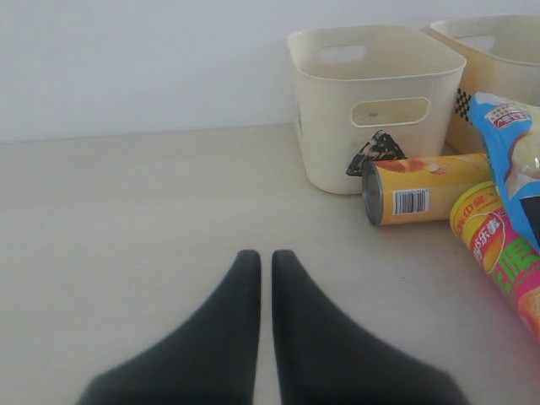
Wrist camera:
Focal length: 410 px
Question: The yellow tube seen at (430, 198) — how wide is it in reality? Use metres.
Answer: roughly 0.063 m

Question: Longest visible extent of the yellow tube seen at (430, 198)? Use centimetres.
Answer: I make the yellow tube seen at (430, 198) about 11.4 cm.

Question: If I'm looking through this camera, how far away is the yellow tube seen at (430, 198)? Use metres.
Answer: Around 0.404 m.

